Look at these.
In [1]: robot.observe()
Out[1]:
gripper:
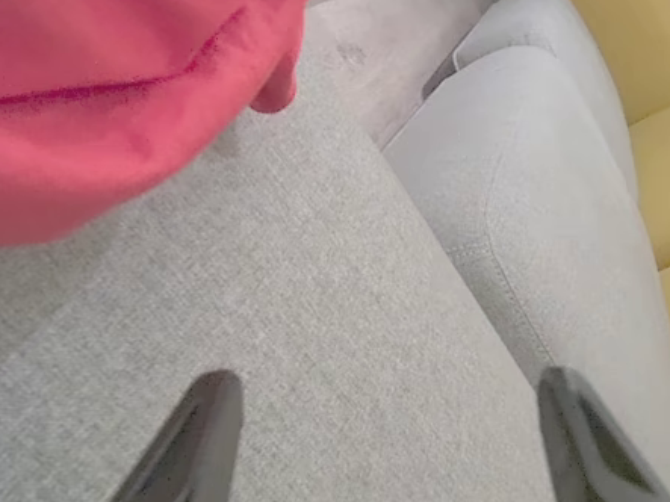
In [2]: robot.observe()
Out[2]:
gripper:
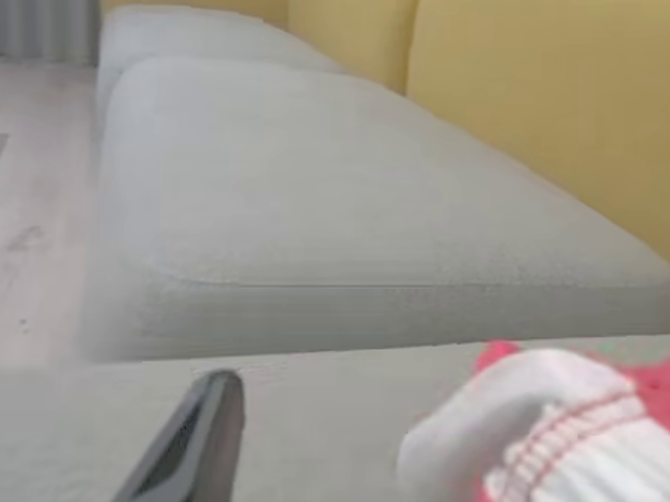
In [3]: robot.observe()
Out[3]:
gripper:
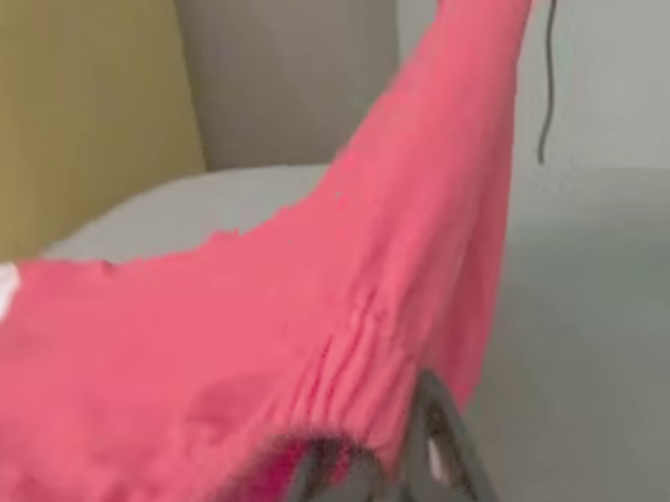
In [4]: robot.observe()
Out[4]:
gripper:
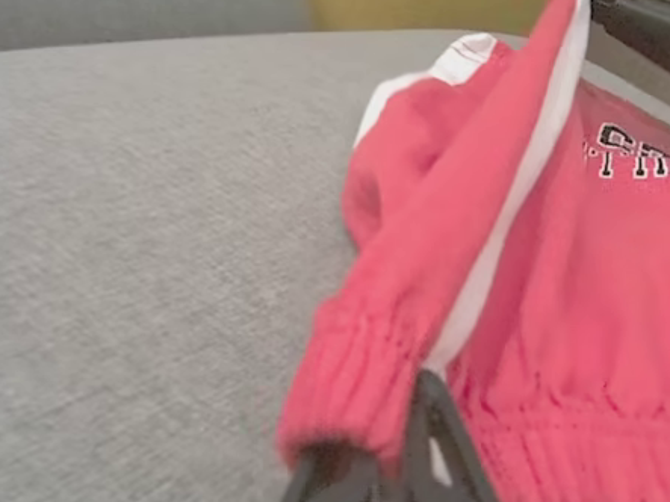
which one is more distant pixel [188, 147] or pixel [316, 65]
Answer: Pixel [316, 65]
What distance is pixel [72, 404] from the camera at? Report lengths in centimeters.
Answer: About 13.8 cm
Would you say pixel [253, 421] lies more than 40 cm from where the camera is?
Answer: No
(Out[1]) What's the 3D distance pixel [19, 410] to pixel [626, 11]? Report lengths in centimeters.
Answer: About 299.0 cm
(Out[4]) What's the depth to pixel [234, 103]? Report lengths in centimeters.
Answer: About 27.7 cm
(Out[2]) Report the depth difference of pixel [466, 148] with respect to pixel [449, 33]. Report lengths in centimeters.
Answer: About -39.3 cm
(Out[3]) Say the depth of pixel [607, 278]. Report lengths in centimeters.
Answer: About 37.2 cm
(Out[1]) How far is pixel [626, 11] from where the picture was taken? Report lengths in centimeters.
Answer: About 275.7 cm
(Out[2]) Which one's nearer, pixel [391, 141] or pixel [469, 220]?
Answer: Pixel [469, 220]
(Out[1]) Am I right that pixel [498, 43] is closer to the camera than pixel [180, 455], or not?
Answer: No
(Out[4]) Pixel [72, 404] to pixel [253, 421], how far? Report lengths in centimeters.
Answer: About 3.4 cm
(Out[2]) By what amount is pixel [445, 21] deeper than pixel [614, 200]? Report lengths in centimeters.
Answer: About 55.0 cm
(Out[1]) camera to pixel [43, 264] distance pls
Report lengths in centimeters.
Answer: About 17.0 cm
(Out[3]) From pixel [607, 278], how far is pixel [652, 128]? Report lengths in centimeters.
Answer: About 74.9 cm
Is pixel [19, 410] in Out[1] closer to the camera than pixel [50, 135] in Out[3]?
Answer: Yes
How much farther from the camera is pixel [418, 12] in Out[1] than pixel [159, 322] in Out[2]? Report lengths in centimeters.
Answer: 162.6 cm
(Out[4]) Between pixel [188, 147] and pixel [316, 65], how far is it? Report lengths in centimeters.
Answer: About 12.3 cm
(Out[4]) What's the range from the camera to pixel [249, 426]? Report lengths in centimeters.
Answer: About 14.6 cm
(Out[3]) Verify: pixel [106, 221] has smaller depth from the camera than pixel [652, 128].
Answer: Yes
